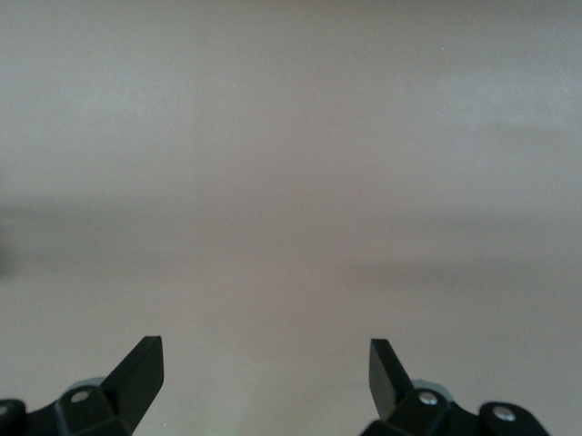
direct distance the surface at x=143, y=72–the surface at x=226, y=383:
53.0 cm
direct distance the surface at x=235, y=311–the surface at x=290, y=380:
16.2 cm
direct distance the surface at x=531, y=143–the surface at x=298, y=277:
41.0 cm
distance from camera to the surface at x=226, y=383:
62.3 cm
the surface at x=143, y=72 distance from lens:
50.9 cm
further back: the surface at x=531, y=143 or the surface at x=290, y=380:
The surface at x=290, y=380
